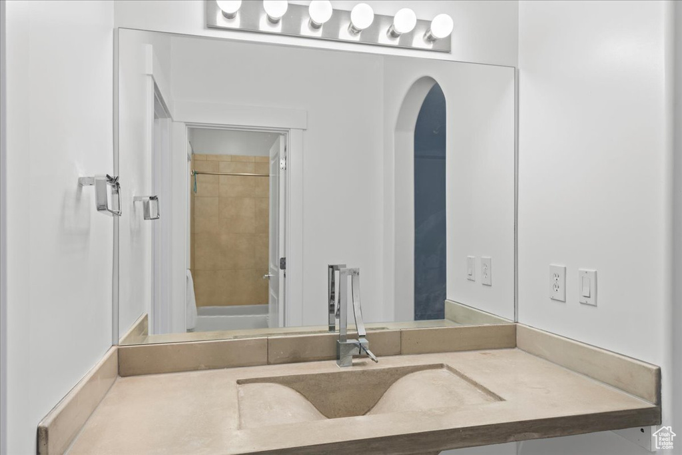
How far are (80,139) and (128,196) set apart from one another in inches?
12.8

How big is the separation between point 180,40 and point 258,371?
0.96m

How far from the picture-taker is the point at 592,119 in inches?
47.6

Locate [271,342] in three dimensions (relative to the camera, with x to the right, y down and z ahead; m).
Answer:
(-0.20, 0.33, 1.32)

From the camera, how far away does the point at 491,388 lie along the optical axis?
3.69ft

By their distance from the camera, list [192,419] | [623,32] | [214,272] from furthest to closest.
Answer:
[214,272]
[623,32]
[192,419]

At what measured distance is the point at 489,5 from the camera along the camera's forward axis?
4.96 ft

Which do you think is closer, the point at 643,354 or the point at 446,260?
the point at 643,354

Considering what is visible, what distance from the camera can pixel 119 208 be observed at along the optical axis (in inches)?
40.8

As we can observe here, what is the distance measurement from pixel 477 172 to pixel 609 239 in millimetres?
513

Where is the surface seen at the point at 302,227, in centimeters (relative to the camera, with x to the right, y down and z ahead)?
(-12, 0, 142)

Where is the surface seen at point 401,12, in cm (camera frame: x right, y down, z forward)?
(19, -67, 142)

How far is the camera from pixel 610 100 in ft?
3.77

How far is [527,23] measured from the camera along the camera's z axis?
4.91 feet

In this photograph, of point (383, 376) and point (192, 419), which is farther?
point (383, 376)

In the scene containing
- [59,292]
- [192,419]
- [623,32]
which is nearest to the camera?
[59,292]

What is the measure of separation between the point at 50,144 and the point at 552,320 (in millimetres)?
1344

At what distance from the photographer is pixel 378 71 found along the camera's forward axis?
145 centimetres

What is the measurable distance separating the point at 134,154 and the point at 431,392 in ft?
3.35

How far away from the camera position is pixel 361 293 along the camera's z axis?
146 cm

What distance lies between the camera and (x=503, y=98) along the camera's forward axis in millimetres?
1542

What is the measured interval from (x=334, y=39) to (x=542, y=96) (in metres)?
0.67
